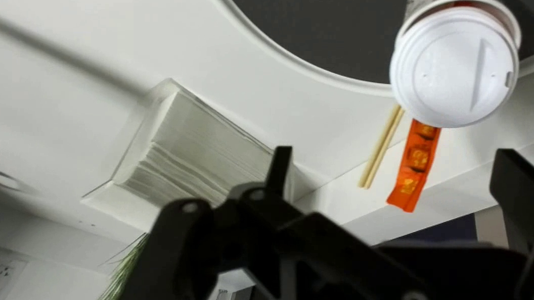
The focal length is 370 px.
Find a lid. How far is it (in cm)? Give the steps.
Pixel: (453, 67)
Endpoints: (407, 111), (500, 24)
Span in pixels = sqrt((500 - 407)^2 + (111 - 24)^2) = 127 px
Actual span: about 8.6 cm
Distance from the camera = focal length * actual span / span in pixels = 370 * 8.6 / 127 = 25.1 cm
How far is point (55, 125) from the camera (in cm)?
68.2
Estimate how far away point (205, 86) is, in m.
0.540
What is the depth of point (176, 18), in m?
0.448
